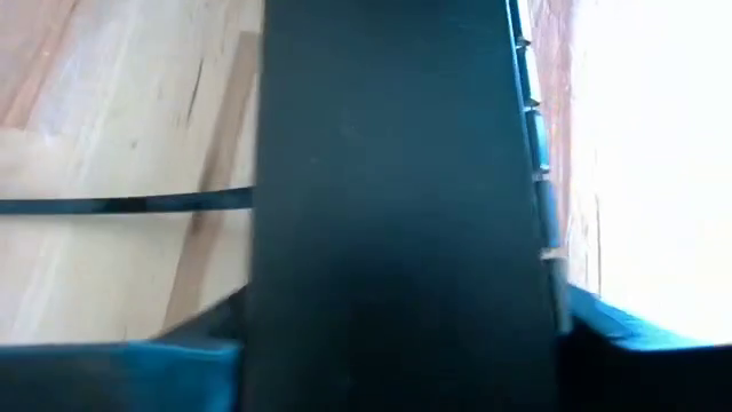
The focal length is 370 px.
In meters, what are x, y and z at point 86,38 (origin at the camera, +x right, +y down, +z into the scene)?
(-0.098, -0.059, 0.129)

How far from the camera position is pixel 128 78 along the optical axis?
4.93 inches

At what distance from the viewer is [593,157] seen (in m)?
0.118

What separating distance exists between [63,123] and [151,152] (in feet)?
0.108

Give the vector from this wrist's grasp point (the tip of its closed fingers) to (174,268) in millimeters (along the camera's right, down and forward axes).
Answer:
(-67, 0, 1)

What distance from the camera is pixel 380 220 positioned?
6.6cm

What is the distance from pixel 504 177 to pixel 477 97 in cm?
1.7

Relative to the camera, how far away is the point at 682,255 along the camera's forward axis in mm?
110

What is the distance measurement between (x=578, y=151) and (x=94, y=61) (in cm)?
16.6

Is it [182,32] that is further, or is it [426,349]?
[182,32]

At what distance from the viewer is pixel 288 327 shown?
0.205ft

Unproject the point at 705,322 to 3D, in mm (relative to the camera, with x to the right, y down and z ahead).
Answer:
(99, 33, 106)

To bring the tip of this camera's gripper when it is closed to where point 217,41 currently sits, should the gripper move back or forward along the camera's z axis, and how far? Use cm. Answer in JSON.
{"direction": "forward", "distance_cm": 1.9}

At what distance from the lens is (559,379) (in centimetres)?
6.0

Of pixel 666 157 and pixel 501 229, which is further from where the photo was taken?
pixel 666 157

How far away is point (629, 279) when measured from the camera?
109 mm

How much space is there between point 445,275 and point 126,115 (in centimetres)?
11.8

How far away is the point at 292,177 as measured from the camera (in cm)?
6.8

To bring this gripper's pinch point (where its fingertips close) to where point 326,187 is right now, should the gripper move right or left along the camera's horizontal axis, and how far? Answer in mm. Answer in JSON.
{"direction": "left", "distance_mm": 17}

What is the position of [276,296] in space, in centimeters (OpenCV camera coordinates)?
(-1.5, 1.6, 6.4)

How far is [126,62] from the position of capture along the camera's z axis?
4.98 inches

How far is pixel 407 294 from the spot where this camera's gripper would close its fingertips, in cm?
4.7

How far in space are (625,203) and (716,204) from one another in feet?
0.093

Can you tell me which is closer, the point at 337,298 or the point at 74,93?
the point at 337,298
